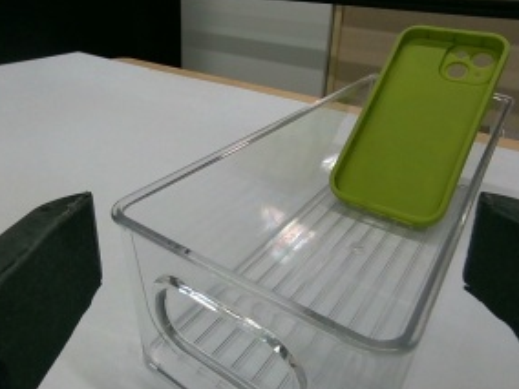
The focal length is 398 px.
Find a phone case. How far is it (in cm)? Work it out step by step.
Location: (417, 128)
Endpoints: (368, 96), (473, 139)
Size in the image = √((473 - 368)² + (139 - 96)²) = 113 px
Actual size ≈ 7.5 cm
Depth = focal length × actual size / size in the image = 398 × 7.5 / 113 = 26.4 cm
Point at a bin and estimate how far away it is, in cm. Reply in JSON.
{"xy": [298, 265], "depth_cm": 21.6}
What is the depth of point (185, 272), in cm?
11.9
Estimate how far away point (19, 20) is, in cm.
126.9
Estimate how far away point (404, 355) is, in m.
0.09
